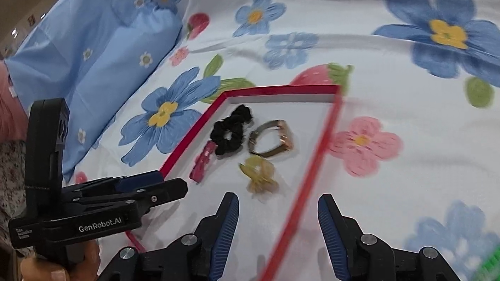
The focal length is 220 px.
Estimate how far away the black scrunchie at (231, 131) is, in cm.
31.0
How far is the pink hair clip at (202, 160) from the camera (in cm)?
29.2
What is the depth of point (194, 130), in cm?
32.8
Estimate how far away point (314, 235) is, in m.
0.179
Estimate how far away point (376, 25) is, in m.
0.333
